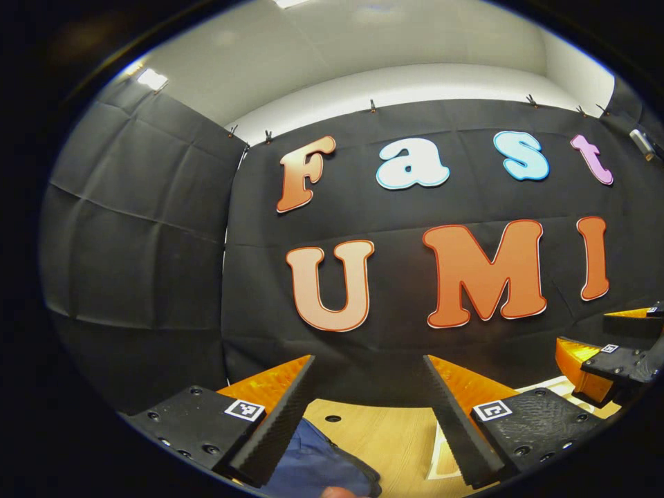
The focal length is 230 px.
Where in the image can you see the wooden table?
[382, 431]

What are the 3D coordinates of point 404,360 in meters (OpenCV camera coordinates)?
(0.208, 0.388, 0.572)

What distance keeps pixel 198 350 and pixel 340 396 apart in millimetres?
596

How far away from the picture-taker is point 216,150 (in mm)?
892

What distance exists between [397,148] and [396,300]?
580mm

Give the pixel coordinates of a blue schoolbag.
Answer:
[319,467]

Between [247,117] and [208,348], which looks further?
[247,117]

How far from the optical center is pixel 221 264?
0.898 meters

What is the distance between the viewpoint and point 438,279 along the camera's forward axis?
1.795 ft

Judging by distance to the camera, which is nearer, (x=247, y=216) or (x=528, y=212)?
(x=528, y=212)

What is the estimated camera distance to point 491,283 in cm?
47.5

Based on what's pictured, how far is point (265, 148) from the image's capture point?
1001mm

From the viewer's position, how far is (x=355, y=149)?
765 millimetres

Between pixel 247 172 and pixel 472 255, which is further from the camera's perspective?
pixel 247 172

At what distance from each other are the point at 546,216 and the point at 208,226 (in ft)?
4.040

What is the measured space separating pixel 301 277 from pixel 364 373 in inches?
17.16

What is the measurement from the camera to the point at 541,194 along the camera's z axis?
0.412 m

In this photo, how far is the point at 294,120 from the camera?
3.523ft

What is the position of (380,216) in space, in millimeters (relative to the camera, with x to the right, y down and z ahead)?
(145, -115, 658)
